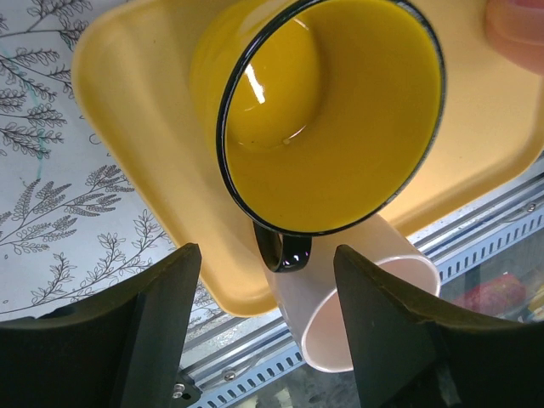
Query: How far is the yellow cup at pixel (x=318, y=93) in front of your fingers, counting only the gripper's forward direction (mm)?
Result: 88
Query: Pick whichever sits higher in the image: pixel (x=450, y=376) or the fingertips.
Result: the fingertips
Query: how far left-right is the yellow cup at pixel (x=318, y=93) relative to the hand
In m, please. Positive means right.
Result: 0.029
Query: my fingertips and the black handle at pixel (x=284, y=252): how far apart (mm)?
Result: 8
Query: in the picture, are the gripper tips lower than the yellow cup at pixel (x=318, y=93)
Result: yes
